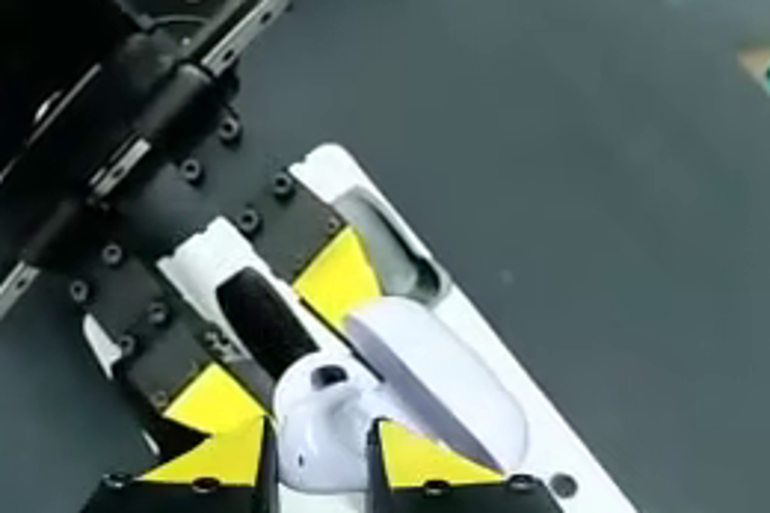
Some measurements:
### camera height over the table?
29.4 cm

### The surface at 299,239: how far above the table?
15.7 cm

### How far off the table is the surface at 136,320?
14.7 cm

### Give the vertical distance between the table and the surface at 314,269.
15.7 cm

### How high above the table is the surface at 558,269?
0.0 cm

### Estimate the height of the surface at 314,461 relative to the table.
17.1 cm

